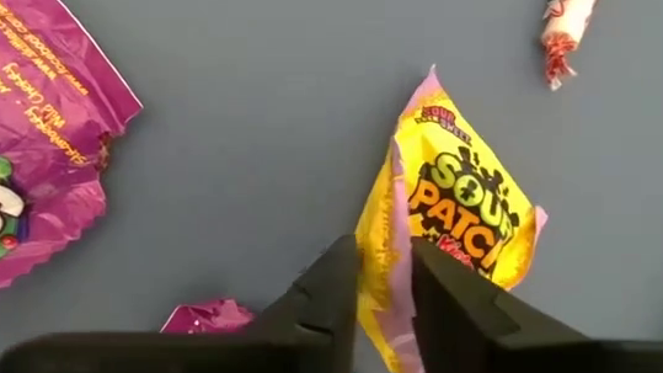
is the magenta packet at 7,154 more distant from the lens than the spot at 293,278 no
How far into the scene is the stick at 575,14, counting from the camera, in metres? about 0.133 metres
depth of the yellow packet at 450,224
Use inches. about 4.4 inches
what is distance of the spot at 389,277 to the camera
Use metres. about 0.098 metres
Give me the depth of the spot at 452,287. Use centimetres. about 7.4 centimetres
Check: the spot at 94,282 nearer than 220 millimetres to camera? yes
